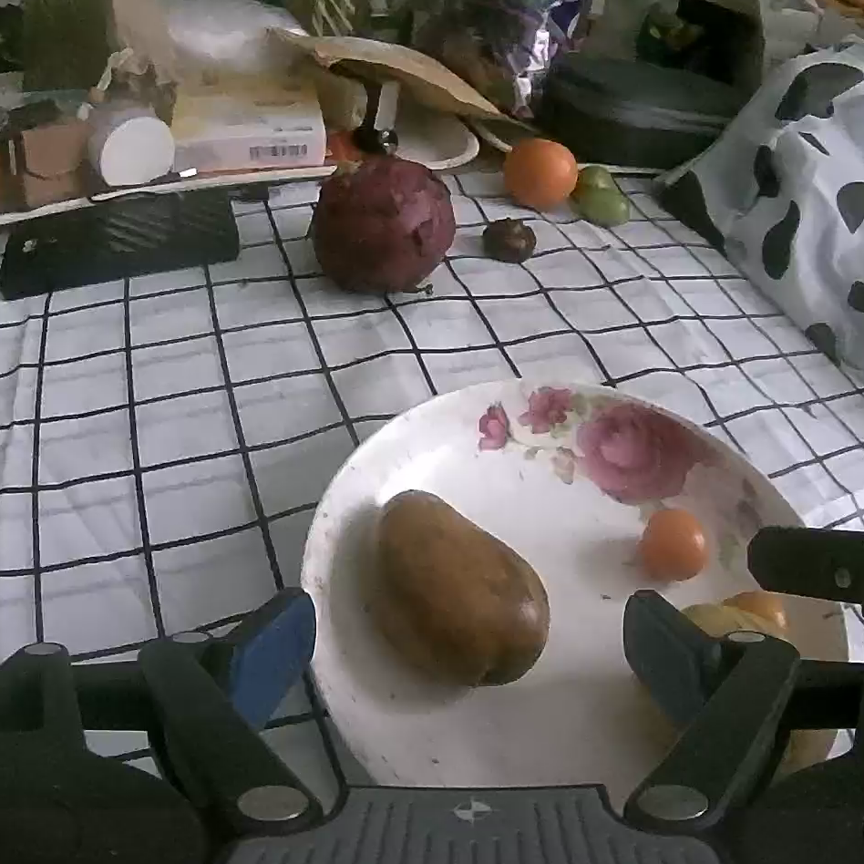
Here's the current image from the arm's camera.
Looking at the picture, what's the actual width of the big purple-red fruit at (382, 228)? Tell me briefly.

My estimate is 2.9 inches.

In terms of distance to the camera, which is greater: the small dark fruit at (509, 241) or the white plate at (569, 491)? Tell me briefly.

It's the small dark fruit.

